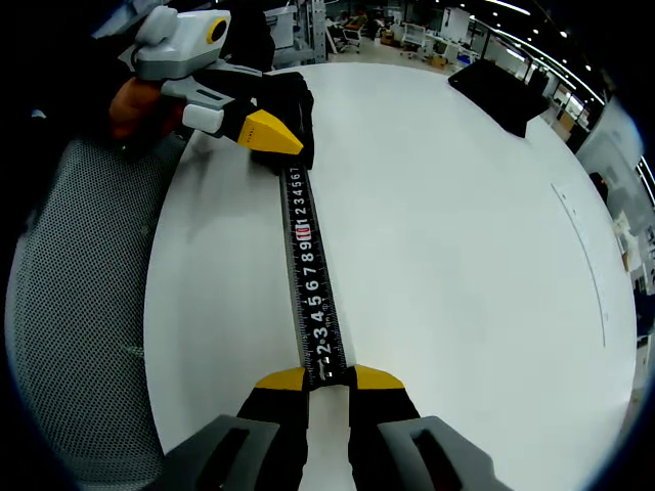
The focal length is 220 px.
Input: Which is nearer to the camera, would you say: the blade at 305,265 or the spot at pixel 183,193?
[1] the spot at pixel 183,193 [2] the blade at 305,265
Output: [2] the blade at 305,265
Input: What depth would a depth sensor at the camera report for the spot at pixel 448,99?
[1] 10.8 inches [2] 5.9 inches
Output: [1] 10.8 inches
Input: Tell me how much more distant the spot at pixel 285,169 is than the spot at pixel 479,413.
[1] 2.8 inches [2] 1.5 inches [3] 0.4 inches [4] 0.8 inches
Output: [1] 2.8 inches
